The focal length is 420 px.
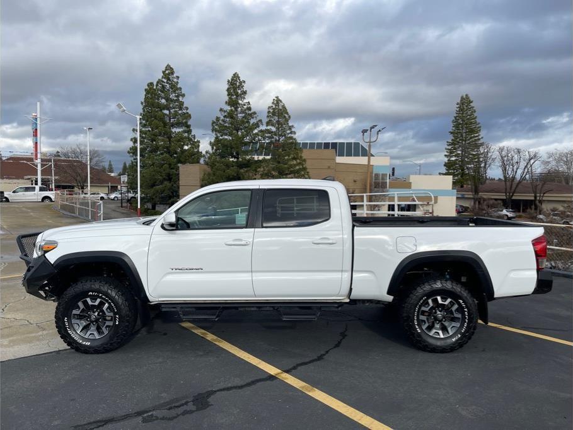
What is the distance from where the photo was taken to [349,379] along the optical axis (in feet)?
12.9

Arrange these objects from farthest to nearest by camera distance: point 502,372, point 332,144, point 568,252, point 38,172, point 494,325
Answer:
point 332,144 > point 38,172 > point 568,252 > point 494,325 > point 502,372

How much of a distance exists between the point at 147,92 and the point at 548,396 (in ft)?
104

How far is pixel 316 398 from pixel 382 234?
5.88ft

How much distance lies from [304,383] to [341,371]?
1.57 ft

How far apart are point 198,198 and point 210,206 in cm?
15

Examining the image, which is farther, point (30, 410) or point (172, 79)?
point (172, 79)

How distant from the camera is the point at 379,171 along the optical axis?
5580cm

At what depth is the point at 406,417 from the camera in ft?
10.8

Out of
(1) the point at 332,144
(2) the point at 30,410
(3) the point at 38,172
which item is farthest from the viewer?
(1) the point at 332,144

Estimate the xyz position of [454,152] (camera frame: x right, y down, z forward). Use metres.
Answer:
(26.61, -9.93, 65.67)

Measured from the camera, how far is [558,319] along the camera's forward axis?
19.3ft

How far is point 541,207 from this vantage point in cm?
4698

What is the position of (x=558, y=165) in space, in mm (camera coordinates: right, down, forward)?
(42262, -7705, 64591)

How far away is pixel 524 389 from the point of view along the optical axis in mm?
3780

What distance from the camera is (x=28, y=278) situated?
171 inches

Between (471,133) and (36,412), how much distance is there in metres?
69.8

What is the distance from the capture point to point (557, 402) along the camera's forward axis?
3543 mm

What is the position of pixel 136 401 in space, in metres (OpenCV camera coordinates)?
(-1.27, 1.58, 3.51)

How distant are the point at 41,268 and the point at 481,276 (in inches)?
182

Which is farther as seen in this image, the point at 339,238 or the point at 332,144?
the point at 332,144

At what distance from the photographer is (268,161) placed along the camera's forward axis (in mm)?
28001
